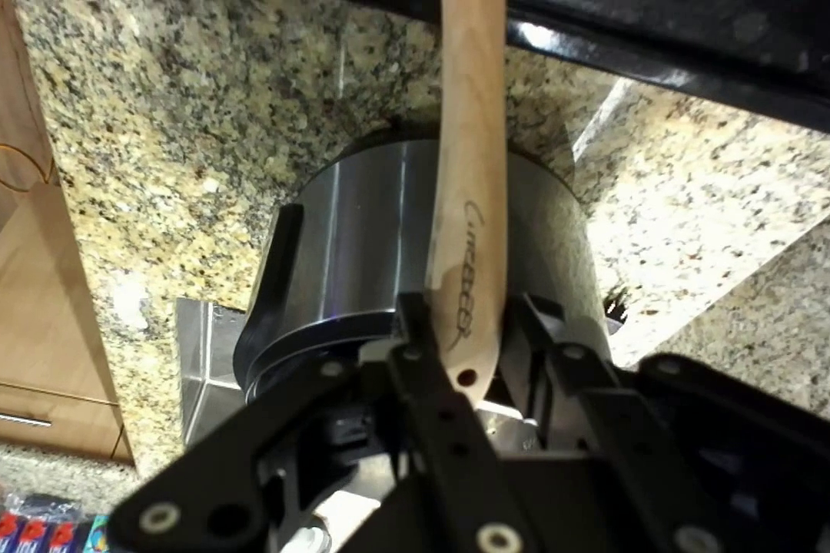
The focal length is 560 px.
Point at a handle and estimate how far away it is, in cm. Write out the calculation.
Pixel: (468, 246)
Edges: (435, 200), (505, 203)
Span in pixels = √((505 - 435)² + (203 - 200)²) = 70 px
True span ≈ 2.0 cm
Depth = focal length · true span / span in pixels = 560 · 2.0 / 70 = 16.0 cm
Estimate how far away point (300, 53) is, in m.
0.37
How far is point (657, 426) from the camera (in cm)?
9.5
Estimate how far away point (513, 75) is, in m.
0.37
